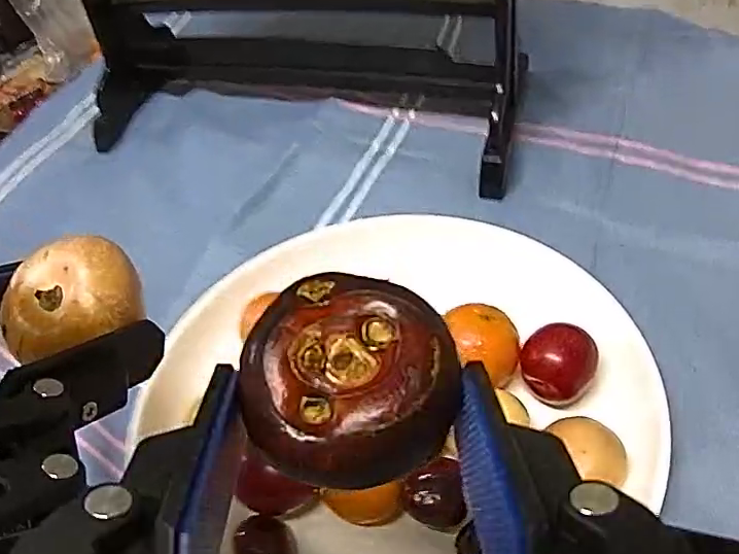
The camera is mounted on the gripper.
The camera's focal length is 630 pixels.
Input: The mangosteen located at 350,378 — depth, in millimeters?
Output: 110
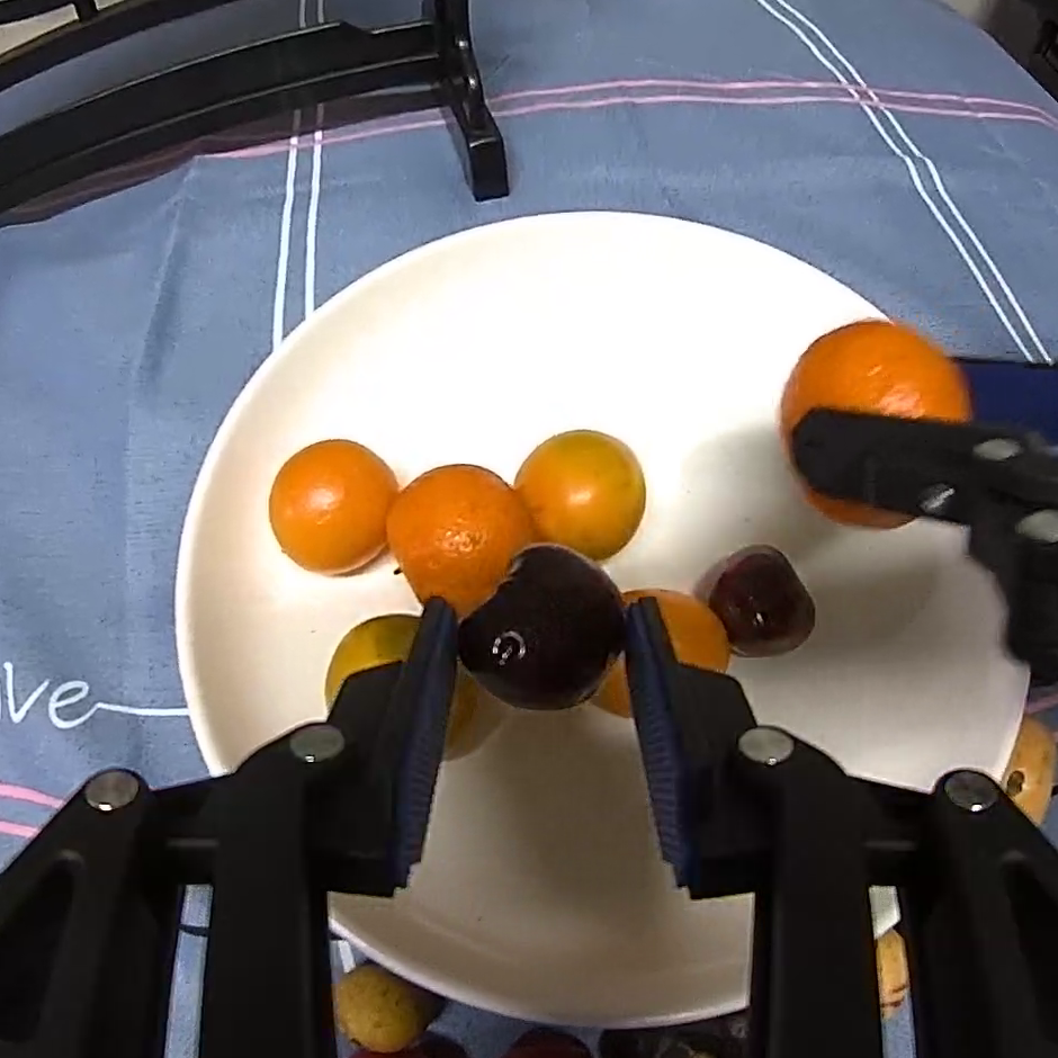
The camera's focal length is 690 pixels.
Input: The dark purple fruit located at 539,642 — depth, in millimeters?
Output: 115
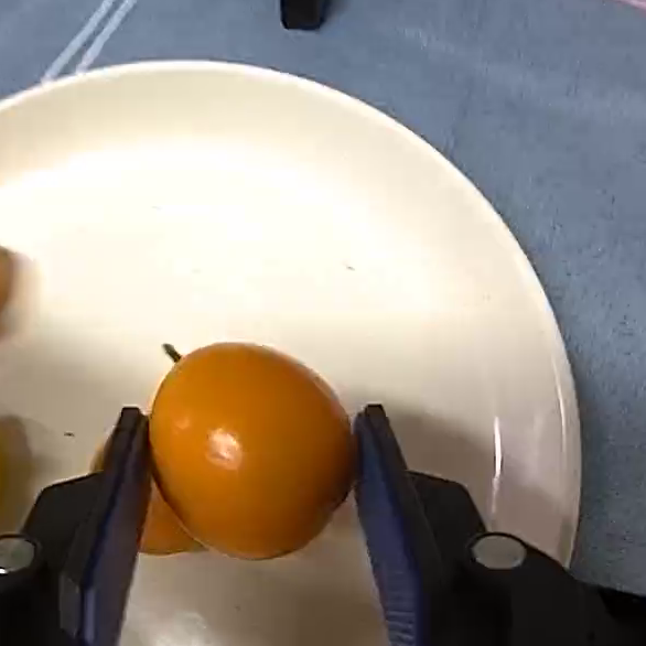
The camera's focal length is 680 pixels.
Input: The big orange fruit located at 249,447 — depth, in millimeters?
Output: 103
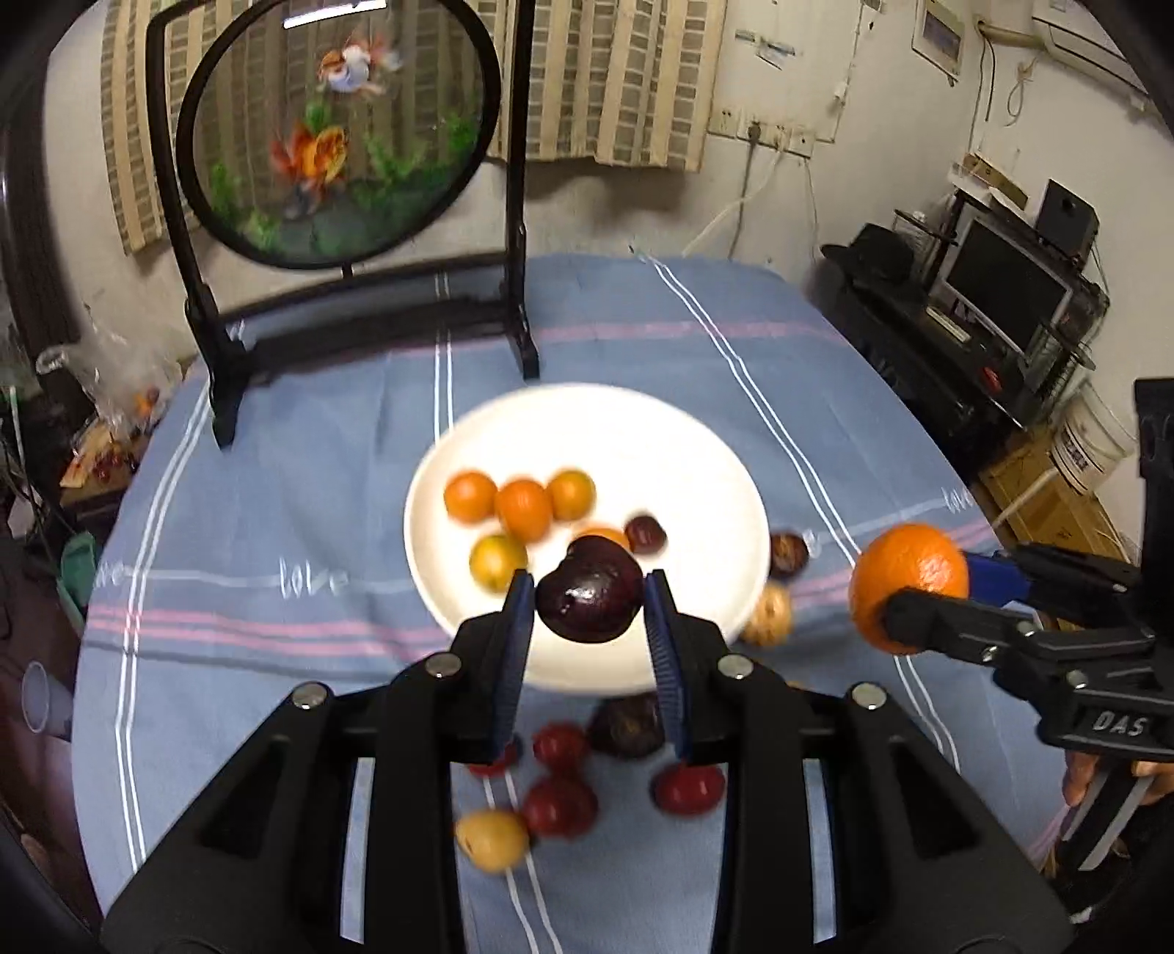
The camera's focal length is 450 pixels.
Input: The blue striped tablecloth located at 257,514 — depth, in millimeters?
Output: 304
